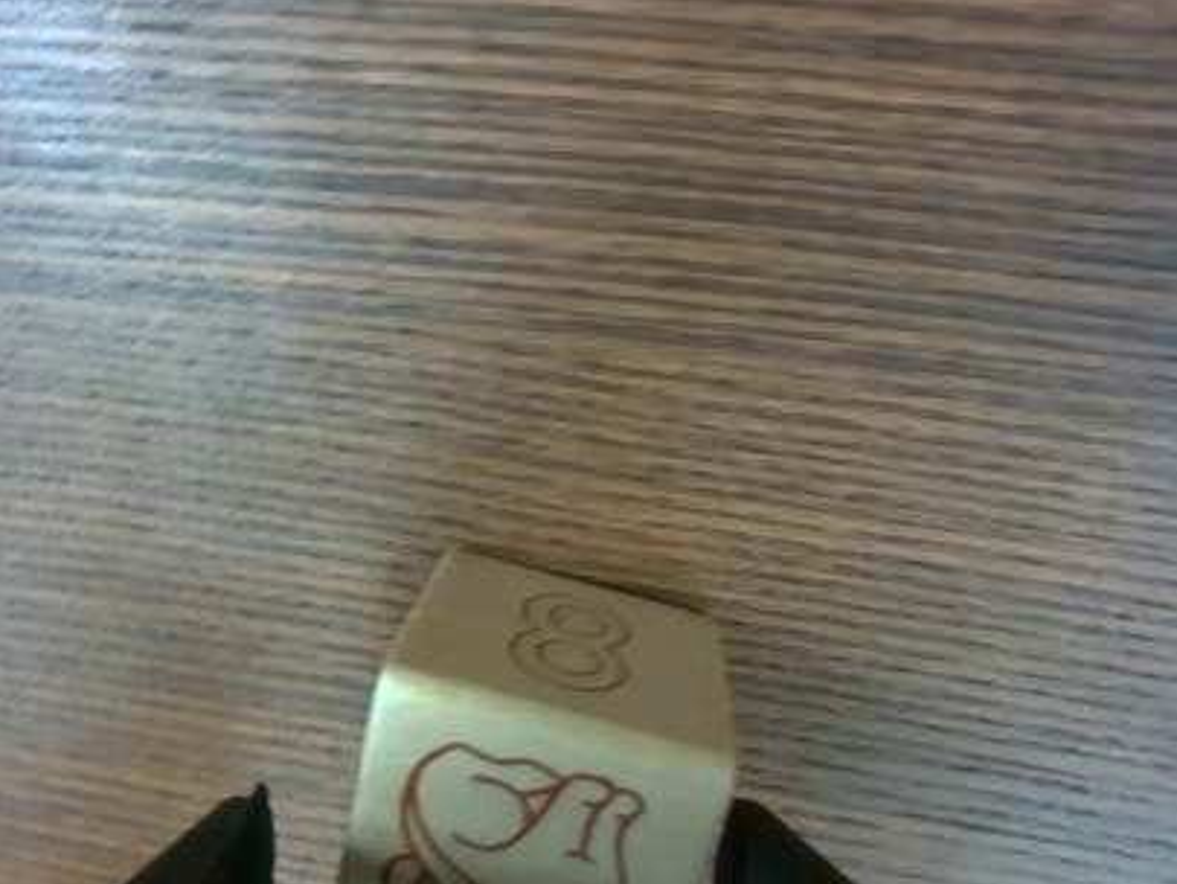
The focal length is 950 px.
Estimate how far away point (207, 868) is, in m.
0.075
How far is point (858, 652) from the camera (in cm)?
10.1
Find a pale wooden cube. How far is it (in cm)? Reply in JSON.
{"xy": [544, 789], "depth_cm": 7.7}
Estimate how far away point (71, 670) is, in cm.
11.9
